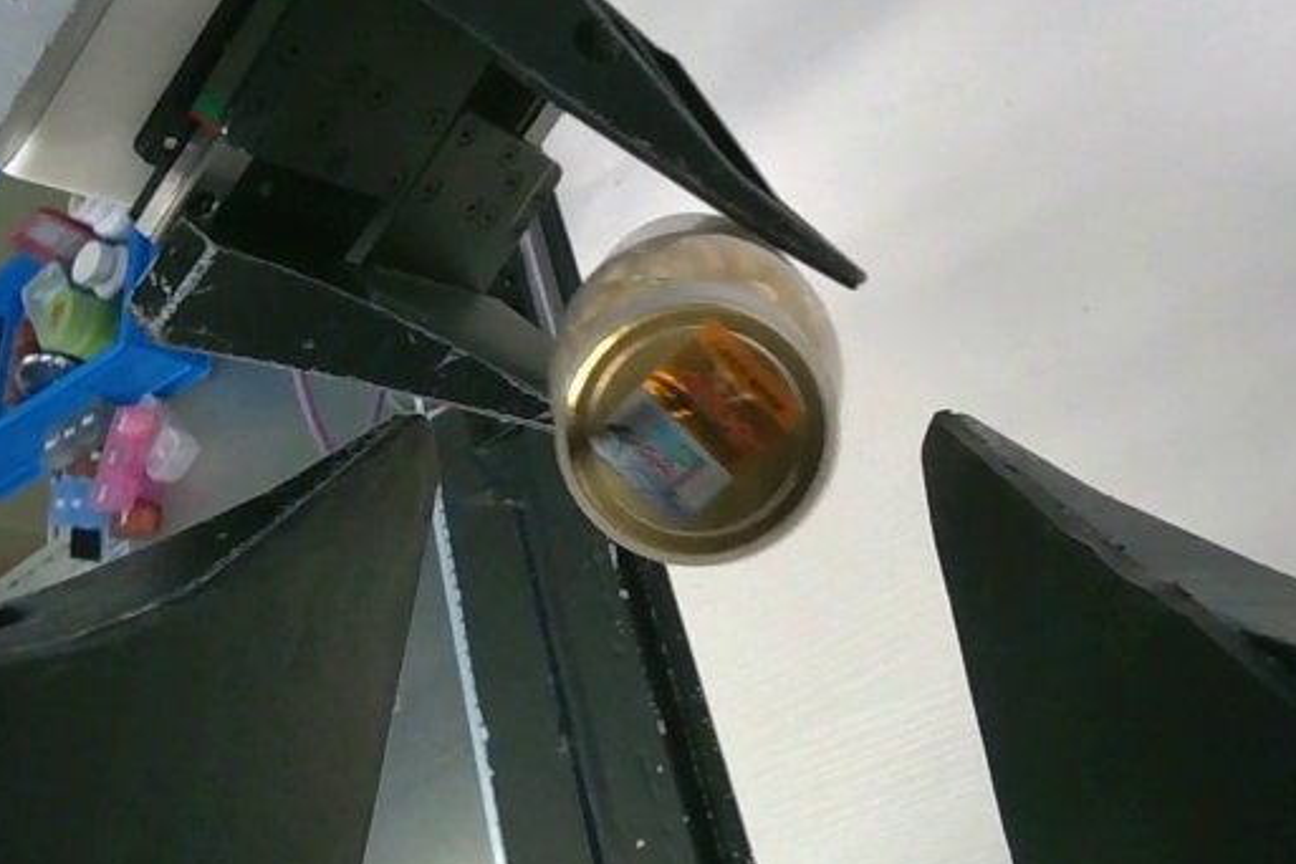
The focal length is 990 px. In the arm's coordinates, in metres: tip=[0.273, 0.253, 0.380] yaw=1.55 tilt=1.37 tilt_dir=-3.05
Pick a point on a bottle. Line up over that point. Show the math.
Bottle: at (696, 352)
Spot straight below the gripper: (680, 430)
Gap right in the image: about 0.011 m
Gap up in the image: about 0.005 m
Image right, in the arm's axes = (cos(yaw), sin(yaw)) = (cos(1.55), sin(1.55)) = (0.021, 1.000)
Image up, in the arm's axes = (-sin(yaw), cos(yaw)) = (-1.000, 0.021)
Move = gap right * image right + gap up * image up = 0.011 * (0.021, 1.000) + 0.005 * (-1.000, 0.021) = (-0.005, 0.011) m
New position = tip + move = (0.273, 0.253) + (-0.005, 0.011) = (0.268, 0.264) m
Distance to move = sqrt((-0.005)^2 + 0.011^2) = 0.012 m
Lined up before moving (within 0.02 m)? 0.012 < 0.02, so yes
